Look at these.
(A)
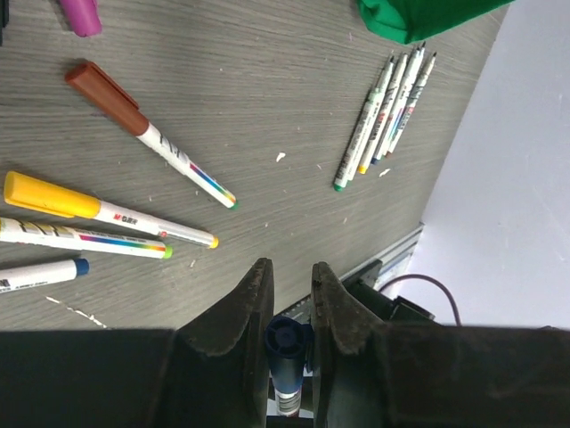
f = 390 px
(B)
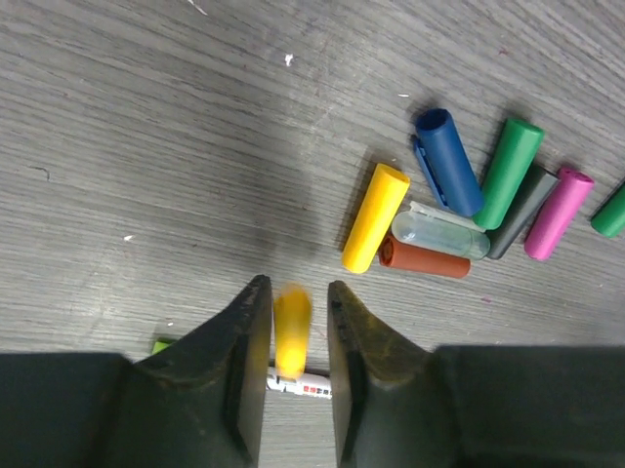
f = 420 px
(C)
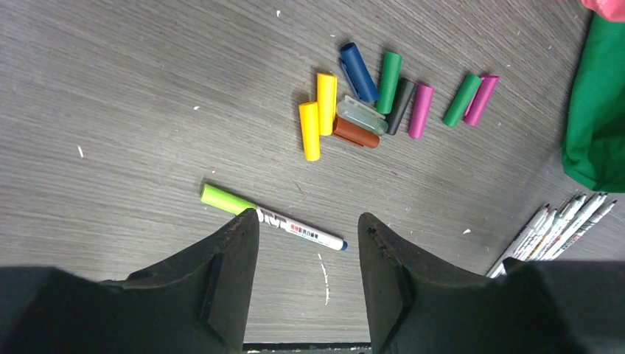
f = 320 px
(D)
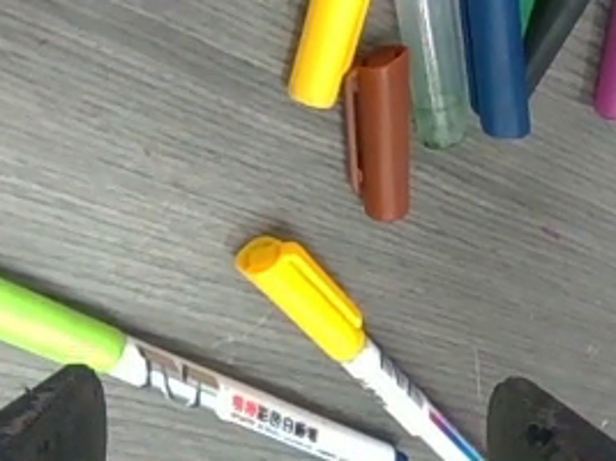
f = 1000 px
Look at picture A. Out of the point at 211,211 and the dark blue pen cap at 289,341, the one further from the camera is the point at 211,211.
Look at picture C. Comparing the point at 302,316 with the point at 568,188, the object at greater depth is the point at 568,188.
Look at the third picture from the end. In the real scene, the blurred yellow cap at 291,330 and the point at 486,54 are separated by ten centimetres, point to point.
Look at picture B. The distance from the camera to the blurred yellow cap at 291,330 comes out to fourteen centimetres.
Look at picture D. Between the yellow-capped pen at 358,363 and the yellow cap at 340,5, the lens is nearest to the yellow cap.
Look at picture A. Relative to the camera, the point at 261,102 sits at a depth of twenty-six centimetres.
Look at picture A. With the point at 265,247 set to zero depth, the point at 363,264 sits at twenty-five centimetres.
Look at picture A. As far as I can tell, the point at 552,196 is sixty-four centimetres from the camera.
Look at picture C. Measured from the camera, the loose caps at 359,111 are twenty-two centimetres away.
